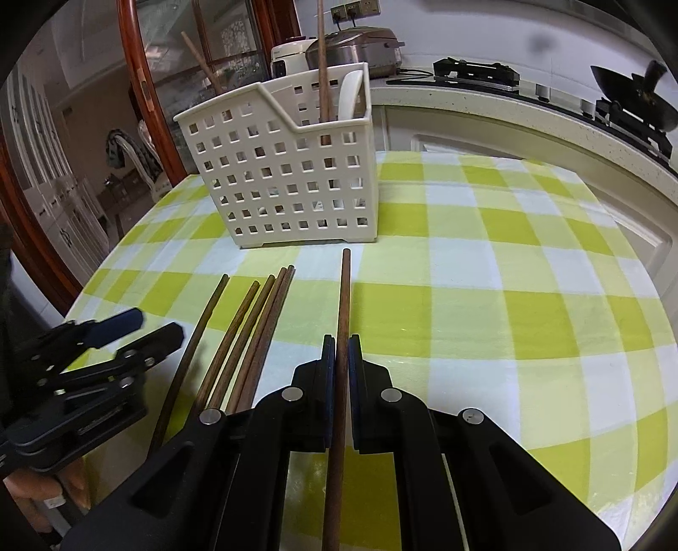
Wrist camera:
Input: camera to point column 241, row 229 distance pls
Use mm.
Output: about 230 millimetres
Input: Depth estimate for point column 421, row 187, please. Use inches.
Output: about 11.0 inches
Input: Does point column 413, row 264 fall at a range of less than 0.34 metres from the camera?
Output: yes
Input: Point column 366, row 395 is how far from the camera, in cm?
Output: about 8.1 centimetres
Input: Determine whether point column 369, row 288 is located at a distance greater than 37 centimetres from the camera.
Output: no
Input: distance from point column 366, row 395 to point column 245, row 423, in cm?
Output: about 4.1 centimetres
